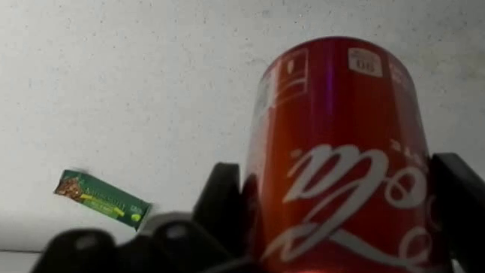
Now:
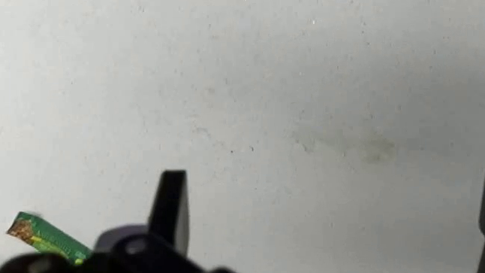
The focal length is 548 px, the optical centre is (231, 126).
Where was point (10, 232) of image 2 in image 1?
[58, 191]
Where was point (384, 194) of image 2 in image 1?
[481, 115]
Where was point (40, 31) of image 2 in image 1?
out of view
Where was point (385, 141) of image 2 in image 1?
[482, 53]
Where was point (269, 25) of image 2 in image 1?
out of view
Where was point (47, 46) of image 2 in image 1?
out of view
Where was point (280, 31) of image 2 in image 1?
out of view
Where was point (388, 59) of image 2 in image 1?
out of view
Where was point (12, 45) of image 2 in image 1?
out of view
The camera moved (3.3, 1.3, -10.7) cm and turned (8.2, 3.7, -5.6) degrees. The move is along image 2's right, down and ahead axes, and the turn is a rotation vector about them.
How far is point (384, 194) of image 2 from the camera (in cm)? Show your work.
In image 1: (481, 115)
Lens distortion: small
Without the rotation = (481, 115) rotated by (-8.2, -3.7, 5.6) degrees = (438, 215)
Disparity in x = 438 − 384 = 54 px
Pixels from centre = 438 − 231 = 207 px
Depth = (focal length × move right − pixels from centre × move ahead) / disparity = (548 × 3.3 − 207 × (-10.7)) / 54 = (1808.4 − (-2214.9)) / 54 = 4023.3 / 54 = 74.5 cm
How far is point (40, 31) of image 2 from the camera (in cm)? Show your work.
In image 1: out of view, so can't triangulate
Depth ≈ 73.8 cm
